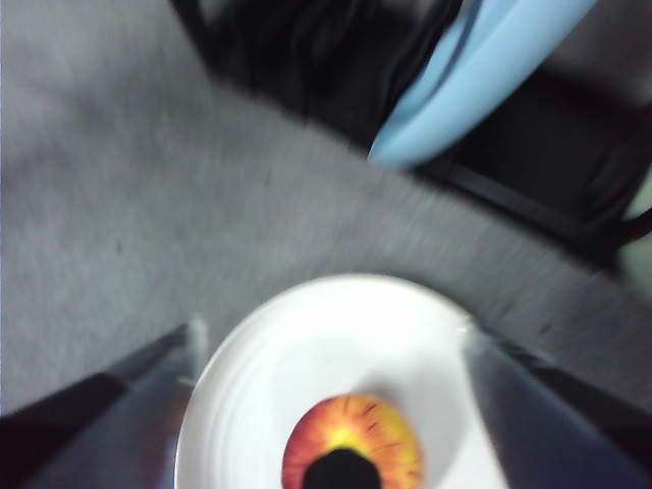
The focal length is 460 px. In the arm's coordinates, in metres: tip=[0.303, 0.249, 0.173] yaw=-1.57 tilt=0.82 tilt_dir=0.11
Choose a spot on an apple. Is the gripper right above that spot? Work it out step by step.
Apple: at (351, 443)
Going straight down, the gripper lands at: (361, 398)
Gap right in the picture ≈ -0.002 m
Gap up in the picture ≈ -0.027 m
Picture right, in the arm's axes = (cos(yaw), sin(yaw)) = (cos(-1.57), sin(-1.57)) = (0.001, -1.000)
Picture up, in the arm's axes = (-sin(yaw), cos(yaw)) = (1.000, 0.001)
Move = gap right · picture right + gap up · picture up = -0.002 · (0.001, -1.000) + (-0.027) · (1.000, 0.001) = (-0.027, 0.002) m
New position = tip + move = (0.303, 0.249) + (-0.027, 0.002) = (0.276, 0.251) m
Distance to move = √((-0.027)² + 0.002²) = 0.027 m
Lined up (within 0.02 m)? 0.027 ≥ 0.02, so no
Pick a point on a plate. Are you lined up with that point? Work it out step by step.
Plate: at (266, 387)
Going straight down, the gripper lands at: (361, 398)
Gap right in the picture ≈ -0.059 m
Gap up in the picture ≈ 0.006 m
Picture right, in the arm's axes = (cos(yaw), sin(yaw)) = (cos(-1.57), sin(-1.57)) = (0.001, -1.000)
Picture up, in the arm's axes = (-sin(yaw), cos(yaw)) = (1.000, 0.001)
Move = gap right · picture right + gap up · picture up = -0.059 · (0.001, -1.000) + 0.006 · (1.000, 0.001) = (0.006, 0.059) m
New position = tip + move = (0.303, 0.249) + (0.006, 0.059) = (0.309, 0.308) m
Distance to move = √(0.006² + 0.059²) = 0.059 m
Lined up (within 0.02 m)? 0.059 ≥ 0.02, so no
